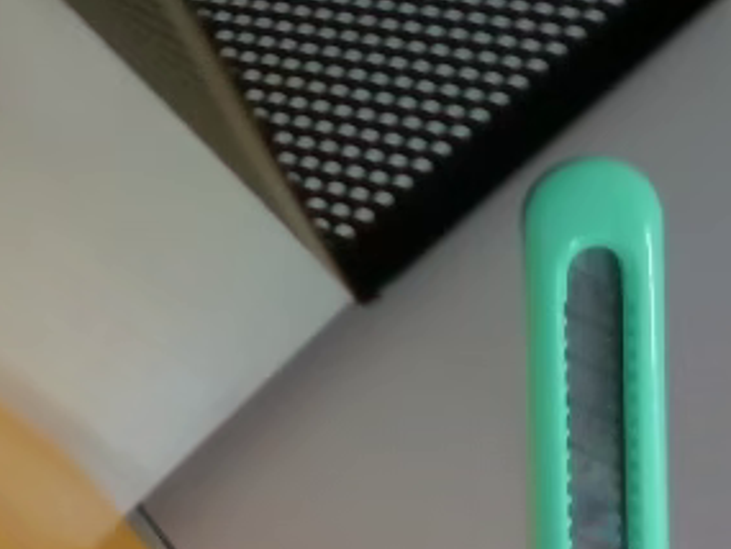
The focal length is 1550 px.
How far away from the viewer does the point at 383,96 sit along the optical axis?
0.20 meters

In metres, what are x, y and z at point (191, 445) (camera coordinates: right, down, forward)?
(-0.045, 0.044, 0.397)

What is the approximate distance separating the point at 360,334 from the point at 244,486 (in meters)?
0.05

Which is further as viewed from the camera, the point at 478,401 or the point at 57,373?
the point at 478,401

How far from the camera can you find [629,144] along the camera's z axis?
40.4 cm

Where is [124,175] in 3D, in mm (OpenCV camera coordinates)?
(-50, -20, 318)

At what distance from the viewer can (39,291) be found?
323 millimetres

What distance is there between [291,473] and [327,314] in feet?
0.14

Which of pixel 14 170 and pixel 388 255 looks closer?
pixel 388 255

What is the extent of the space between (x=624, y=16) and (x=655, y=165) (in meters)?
0.21

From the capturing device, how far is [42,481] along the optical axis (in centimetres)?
31.2

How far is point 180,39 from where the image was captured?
15.3 centimetres

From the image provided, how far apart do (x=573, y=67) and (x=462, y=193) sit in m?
0.02

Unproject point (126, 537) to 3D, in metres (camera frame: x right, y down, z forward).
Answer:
(-0.055, 0.061, 0.360)

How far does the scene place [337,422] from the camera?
0.40m

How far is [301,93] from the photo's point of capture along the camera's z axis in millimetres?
202

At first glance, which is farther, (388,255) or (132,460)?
(132,460)

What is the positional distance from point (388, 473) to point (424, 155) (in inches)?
8.27

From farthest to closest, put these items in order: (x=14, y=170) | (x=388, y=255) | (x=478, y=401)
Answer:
1. (x=478, y=401)
2. (x=14, y=170)
3. (x=388, y=255)

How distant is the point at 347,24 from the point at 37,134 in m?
0.11

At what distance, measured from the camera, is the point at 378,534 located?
0.39 m

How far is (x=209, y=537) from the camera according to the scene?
0.40m

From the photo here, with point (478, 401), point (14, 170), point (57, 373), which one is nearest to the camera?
point (14, 170)
